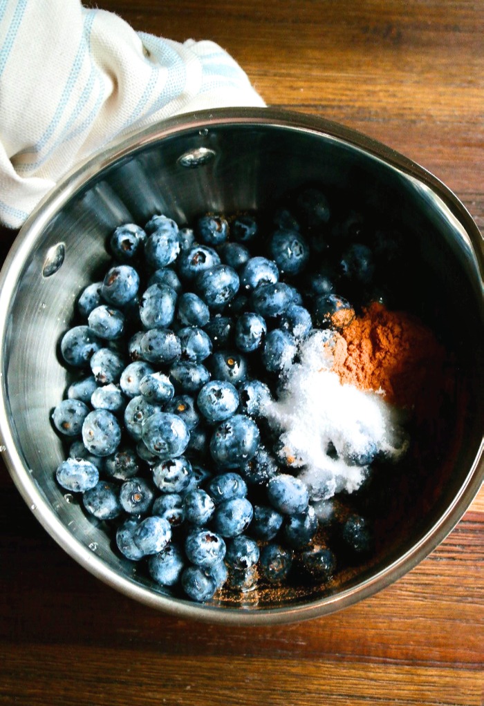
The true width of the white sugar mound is thirty-seven millimetres.
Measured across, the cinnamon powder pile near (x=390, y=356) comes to thirty-six millimetres.
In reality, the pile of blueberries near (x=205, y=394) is one hundred seven millimetres wide.
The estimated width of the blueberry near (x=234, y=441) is eighteen millimetres.
